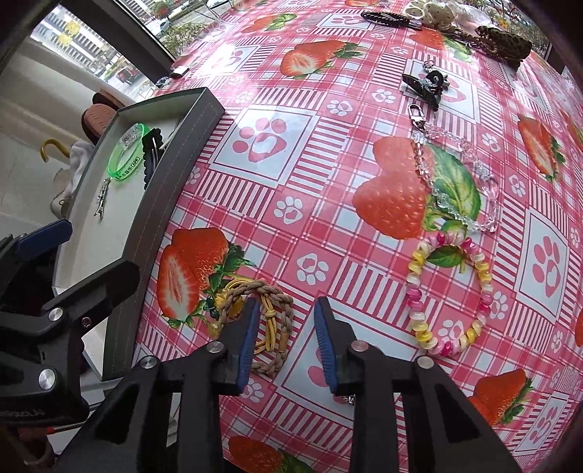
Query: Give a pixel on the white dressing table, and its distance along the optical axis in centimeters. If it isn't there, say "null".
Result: null
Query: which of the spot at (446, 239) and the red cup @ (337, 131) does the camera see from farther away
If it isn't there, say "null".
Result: null
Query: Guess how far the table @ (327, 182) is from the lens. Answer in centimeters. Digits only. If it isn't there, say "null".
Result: 14.1
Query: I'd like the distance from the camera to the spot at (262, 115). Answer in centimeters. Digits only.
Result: 16.8
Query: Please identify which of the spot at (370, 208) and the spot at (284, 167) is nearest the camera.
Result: spot at (370, 208)
